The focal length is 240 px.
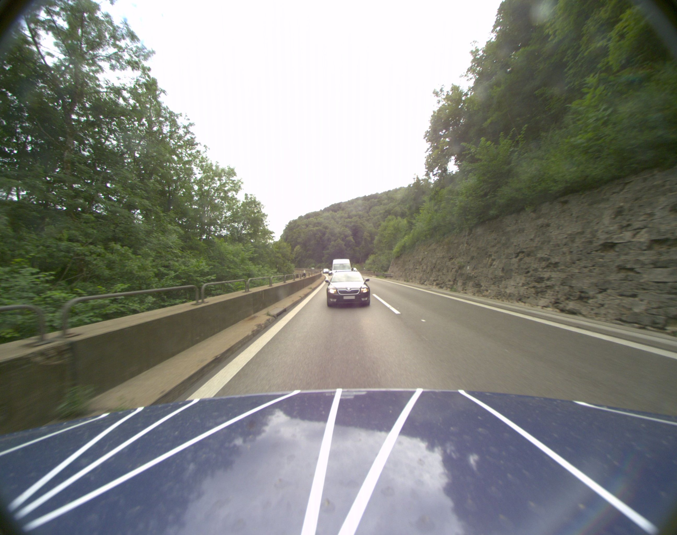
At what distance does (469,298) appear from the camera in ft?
38.2

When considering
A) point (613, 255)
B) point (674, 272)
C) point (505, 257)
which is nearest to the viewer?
point (674, 272)

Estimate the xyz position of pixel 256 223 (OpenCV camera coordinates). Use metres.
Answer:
(-12.52, -7.00, 35.91)

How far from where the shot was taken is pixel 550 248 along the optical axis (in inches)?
325

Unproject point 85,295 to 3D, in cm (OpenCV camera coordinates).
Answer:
(-985, 98, 921)

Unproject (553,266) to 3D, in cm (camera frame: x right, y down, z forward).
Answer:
(713, -12, 793)

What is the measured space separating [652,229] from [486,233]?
7.10 metres

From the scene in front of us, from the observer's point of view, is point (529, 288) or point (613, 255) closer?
point (613, 255)

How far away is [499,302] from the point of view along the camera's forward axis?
979 centimetres

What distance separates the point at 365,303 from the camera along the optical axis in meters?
10.9

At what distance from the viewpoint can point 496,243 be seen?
37.6ft

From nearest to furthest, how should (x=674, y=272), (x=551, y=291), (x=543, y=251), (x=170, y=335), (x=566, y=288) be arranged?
(x=170, y=335)
(x=674, y=272)
(x=566, y=288)
(x=551, y=291)
(x=543, y=251)

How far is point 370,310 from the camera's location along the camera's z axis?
924 centimetres

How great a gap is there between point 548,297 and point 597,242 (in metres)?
2.00

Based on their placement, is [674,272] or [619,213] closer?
[674,272]

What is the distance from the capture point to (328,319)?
7.81 meters

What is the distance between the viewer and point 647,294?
5323 mm

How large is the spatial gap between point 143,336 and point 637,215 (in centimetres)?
1091

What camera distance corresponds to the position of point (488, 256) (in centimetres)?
1169

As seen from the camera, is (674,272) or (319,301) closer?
(674,272)

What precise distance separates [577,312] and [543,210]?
4526 mm

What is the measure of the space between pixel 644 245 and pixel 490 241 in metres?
6.31

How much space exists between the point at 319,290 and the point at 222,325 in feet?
42.0
